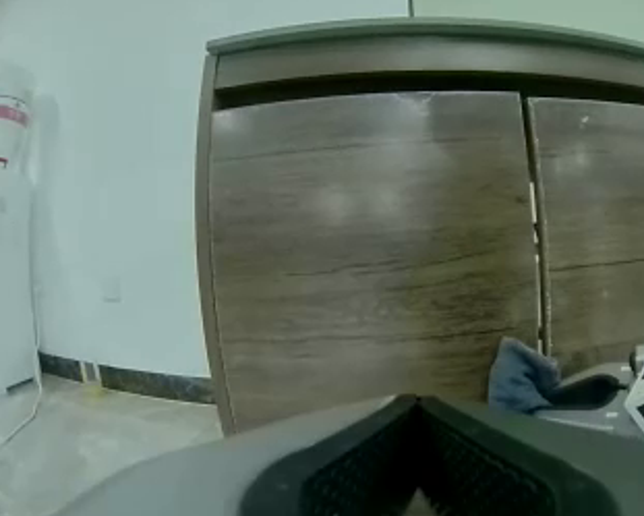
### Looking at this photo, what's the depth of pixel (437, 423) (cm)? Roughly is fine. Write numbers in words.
Nine centimetres.

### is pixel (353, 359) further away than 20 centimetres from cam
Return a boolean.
True

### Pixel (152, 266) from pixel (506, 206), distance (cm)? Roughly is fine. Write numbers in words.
One hundred four centimetres.

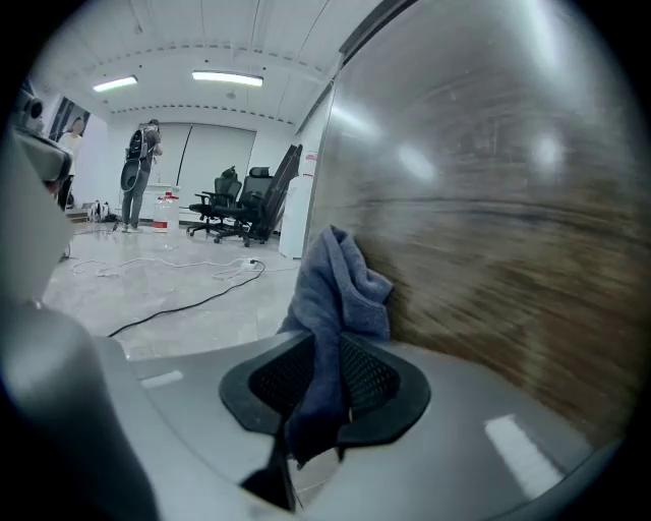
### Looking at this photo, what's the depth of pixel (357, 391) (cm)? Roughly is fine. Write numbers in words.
Eight centimetres.

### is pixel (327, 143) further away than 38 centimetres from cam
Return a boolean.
False

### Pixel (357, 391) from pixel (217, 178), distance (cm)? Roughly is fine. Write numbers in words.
Three hundred fourteen centimetres.

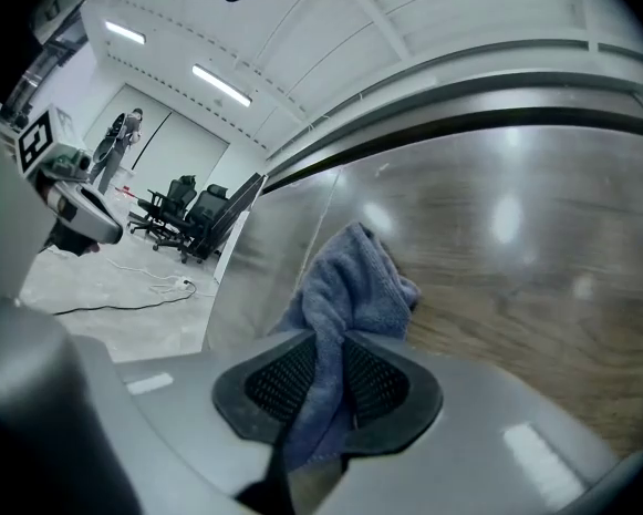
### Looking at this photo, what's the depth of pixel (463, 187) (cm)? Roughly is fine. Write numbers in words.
Nine centimetres.

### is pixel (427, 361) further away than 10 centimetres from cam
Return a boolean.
False

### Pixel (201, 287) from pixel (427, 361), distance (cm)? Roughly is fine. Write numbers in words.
One hundred sixty-two centimetres.

